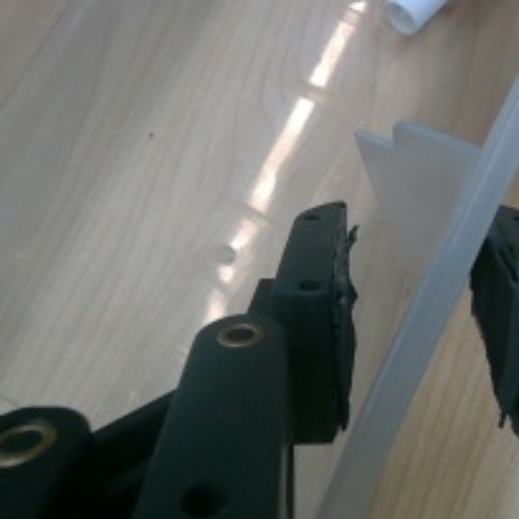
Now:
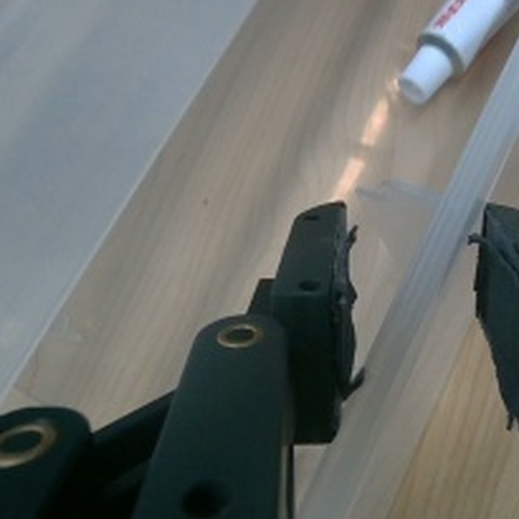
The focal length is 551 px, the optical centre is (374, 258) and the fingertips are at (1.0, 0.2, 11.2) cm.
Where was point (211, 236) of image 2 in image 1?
[157, 176]
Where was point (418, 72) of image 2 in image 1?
out of view
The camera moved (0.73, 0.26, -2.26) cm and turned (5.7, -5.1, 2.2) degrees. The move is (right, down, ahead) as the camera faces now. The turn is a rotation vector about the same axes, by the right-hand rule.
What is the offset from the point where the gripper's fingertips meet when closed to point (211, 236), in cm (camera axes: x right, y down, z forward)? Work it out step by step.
Same point in image 1: (157, 176)
Lens distortion: small
Without the rotation = (157, 176) rotated by (-5.7, 5.1, -2.2) degrees = (212, 240)
Parallax in y = 240 − 236 = 4 px, too small to triangulate
Estimated depth ≈ 21.4 cm
Right of the camera = (x − centre x) × depth ÷ focal length = (211 − 374) × 21.4 ÷ 551 = -6.3 cm
Down from the camera = (y − centre y) × depth ÷ focal length = (236 − 258) × 21.4 ÷ 551 = -0.9 cm
From the fingertips = (right, down, depth) − fingertips = (-6.3, -0.9, 21.4) − (1.0, 0.2, 11.2) = (-7.3, -1.1, 10.2) cm
If I closed now, would that point be between the fingertips? no
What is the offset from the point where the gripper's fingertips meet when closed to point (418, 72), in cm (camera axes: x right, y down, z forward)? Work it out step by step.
Same point in image 1: out of view, so can't triangulate
Estimated depth ≈ 19.6 cm
Right of the camera = (x − centre x) × depth ÷ focal length = (418 − 374) × 19.6 ÷ 551 = 1.6 cm
Down from the camera = (y − centre y) × depth ÷ focal length = (72 − 258) × 19.6 ÷ 551 = -6.6 cm
From the fingertips = (right, down, depth) − fingertips = (1.6, -6.6, 19.6) − (1.0, 0.2, 11.2) = (0.6, -6.8, 8.4) cm
If I closed now, would that point be between the fingertips? no
